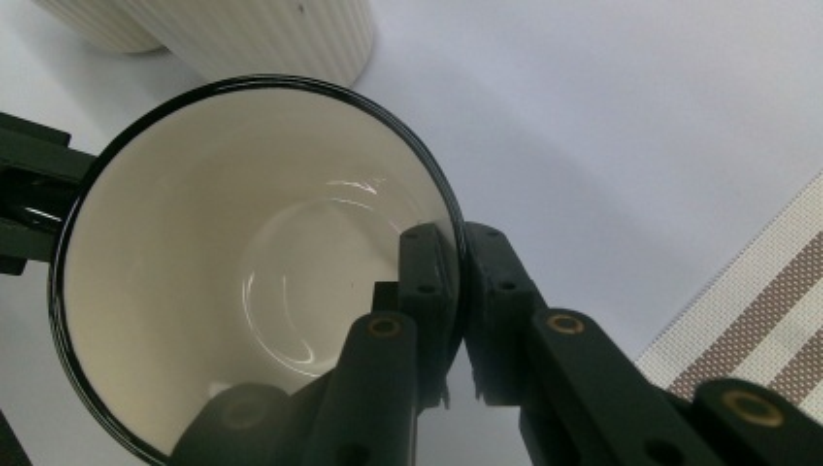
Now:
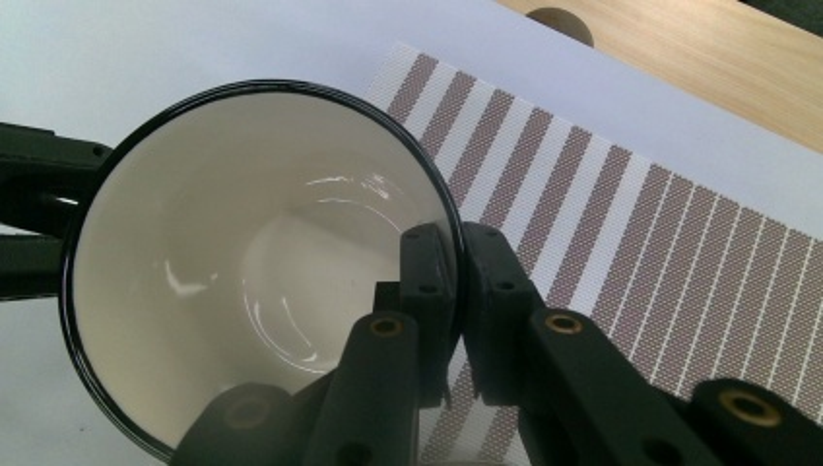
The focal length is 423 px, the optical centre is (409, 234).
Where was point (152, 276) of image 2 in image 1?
moved
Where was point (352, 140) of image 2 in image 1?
moved
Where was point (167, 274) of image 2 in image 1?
moved
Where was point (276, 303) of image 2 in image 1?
moved
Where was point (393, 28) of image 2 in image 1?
out of view
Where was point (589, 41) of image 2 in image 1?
out of view
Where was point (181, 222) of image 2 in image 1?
moved
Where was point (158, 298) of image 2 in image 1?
moved
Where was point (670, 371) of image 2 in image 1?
out of view
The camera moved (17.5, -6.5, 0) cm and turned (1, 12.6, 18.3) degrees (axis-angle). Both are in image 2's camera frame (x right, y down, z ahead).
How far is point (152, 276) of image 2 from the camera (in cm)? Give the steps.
Same point in image 1: it moved, so can't triangulate
Depth ≈ 9.5 cm
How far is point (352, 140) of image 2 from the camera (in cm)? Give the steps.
Same point in image 1: it moved, so can't triangulate
Depth ≈ 10.2 cm
